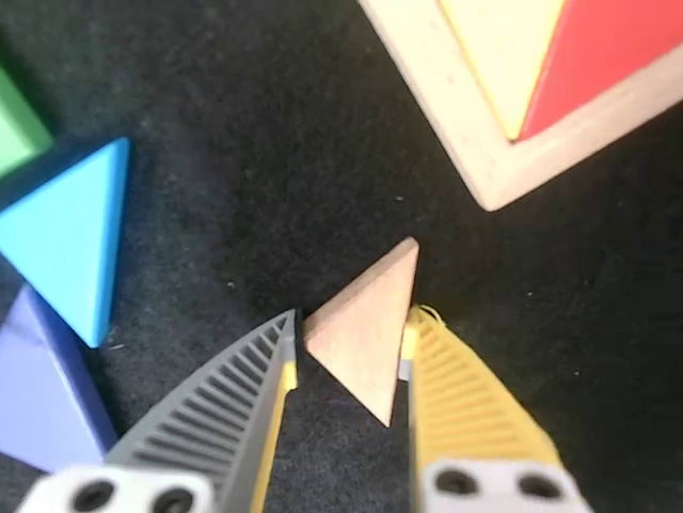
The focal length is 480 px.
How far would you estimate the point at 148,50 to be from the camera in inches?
3.56

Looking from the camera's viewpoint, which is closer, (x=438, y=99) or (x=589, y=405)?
(x=438, y=99)

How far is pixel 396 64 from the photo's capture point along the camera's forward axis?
91mm

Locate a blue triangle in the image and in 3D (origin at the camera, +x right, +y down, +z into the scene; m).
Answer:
(69, 234), at (-0.051, -0.003, 0.096)

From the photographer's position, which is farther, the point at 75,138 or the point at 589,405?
the point at 589,405

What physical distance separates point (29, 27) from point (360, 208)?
0.071 m

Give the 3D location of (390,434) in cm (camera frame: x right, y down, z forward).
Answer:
(1.6, 4.8, 12.8)

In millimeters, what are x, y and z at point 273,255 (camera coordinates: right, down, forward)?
(-13, 1, 108)

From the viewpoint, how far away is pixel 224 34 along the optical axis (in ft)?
0.293

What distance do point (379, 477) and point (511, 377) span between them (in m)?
0.046

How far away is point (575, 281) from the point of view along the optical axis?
0.358ft

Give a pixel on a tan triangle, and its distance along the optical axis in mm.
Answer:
(362, 332), 112 mm

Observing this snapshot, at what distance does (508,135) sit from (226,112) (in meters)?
0.054

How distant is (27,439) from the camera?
0.388 feet

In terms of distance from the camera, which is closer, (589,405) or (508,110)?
(508,110)

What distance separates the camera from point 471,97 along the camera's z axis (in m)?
0.088

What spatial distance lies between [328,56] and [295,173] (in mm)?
23

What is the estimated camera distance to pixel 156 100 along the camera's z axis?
0.094 m

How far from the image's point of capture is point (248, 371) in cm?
10.0
